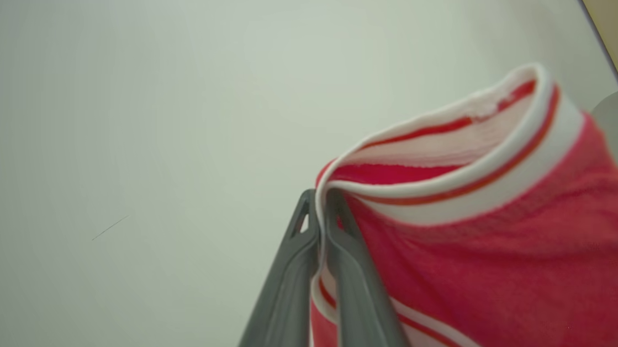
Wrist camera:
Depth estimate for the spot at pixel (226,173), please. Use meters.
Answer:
Somewhere near 0.694 m.
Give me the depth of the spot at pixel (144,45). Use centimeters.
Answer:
Depth: 67.3 cm.
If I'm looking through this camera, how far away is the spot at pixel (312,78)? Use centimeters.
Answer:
The camera is 64.1 cm from the spot at pixel (312,78).
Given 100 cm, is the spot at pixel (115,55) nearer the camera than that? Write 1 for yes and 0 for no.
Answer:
1
